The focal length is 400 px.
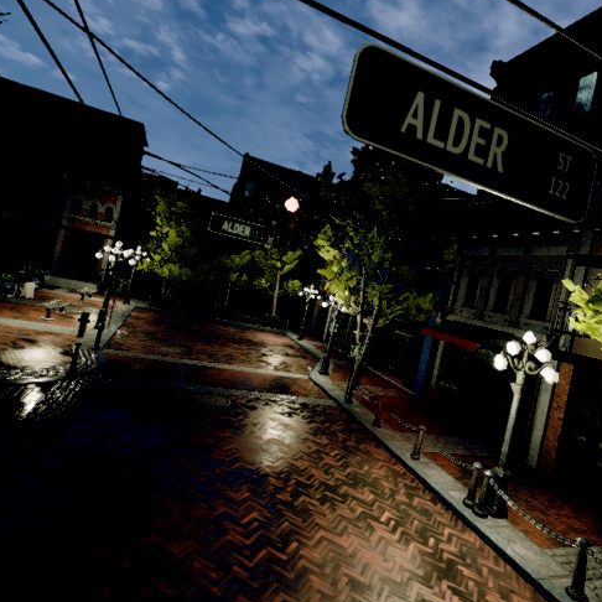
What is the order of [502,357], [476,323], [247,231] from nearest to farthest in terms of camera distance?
[502,357] → [247,231] → [476,323]

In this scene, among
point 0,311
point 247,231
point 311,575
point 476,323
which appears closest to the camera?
point 311,575

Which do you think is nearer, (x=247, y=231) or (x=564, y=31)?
(x=564, y=31)

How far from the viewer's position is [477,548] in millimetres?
6882

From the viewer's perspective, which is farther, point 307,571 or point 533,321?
point 533,321

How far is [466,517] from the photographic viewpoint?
7564 millimetres

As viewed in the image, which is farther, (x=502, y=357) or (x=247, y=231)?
(x=247, y=231)

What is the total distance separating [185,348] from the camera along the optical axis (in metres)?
17.4

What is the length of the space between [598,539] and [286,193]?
9.03 m

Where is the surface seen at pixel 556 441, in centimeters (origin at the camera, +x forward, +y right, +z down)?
(1071, 710, 386)

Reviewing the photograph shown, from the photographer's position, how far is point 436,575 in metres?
6.00

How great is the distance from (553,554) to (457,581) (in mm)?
2277

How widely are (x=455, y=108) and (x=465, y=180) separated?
0.39m

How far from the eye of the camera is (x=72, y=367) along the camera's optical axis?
36.9ft

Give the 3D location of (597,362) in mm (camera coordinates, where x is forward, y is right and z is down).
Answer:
(9809, 7683, 1561)

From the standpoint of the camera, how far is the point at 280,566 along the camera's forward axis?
5.61m

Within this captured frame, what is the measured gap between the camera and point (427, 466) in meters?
9.61

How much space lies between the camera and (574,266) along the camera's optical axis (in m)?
11.1

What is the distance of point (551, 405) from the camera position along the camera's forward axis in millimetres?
11001

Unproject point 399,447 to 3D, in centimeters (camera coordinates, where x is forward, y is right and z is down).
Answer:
(1046, 261, 381)

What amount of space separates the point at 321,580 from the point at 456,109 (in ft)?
19.3

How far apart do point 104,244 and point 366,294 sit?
2150cm

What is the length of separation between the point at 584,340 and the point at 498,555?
22.7 feet
